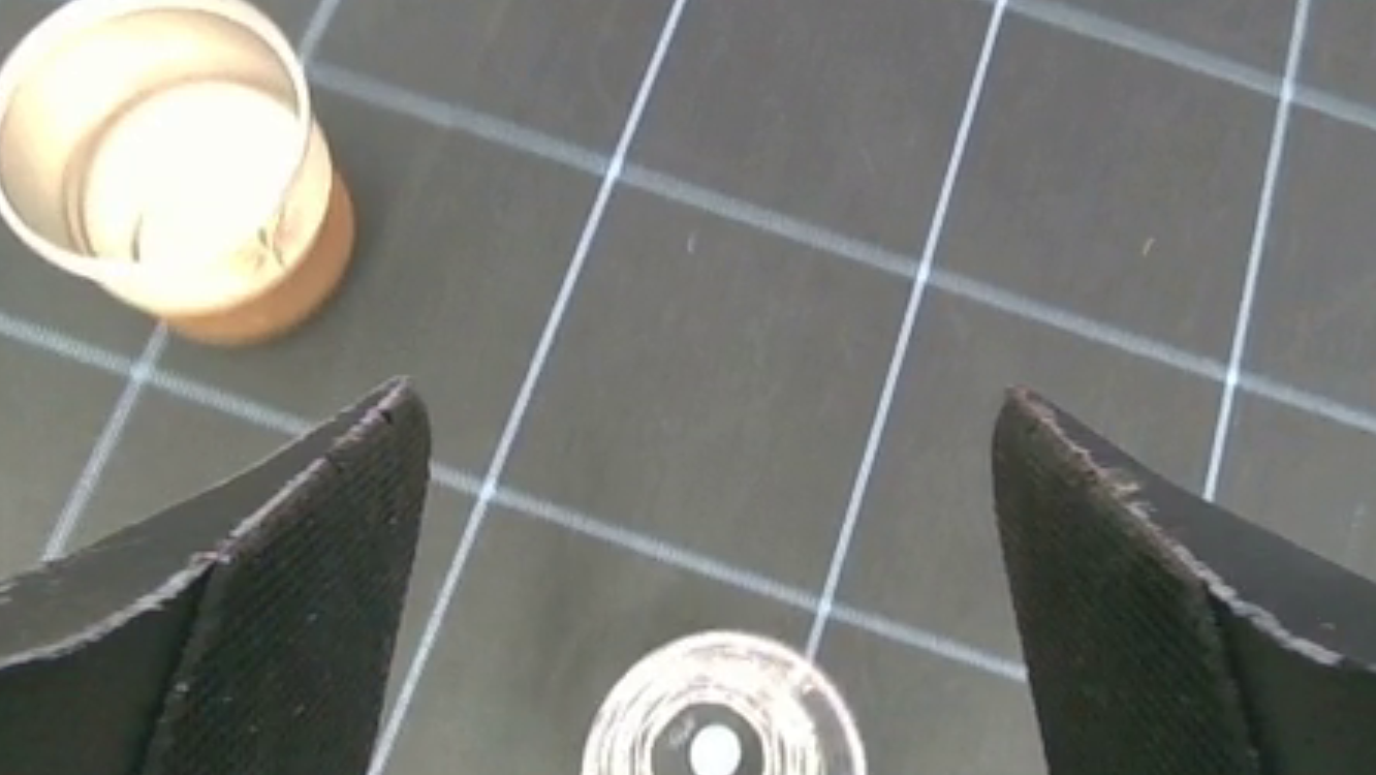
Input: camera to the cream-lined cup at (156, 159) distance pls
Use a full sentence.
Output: In this image, the depth of the cream-lined cup at (156, 159) is roughly 35.1 cm.
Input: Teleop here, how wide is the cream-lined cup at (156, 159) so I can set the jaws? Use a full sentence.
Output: The width of the cream-lined cup at (156, 159) is 9.8 cm.
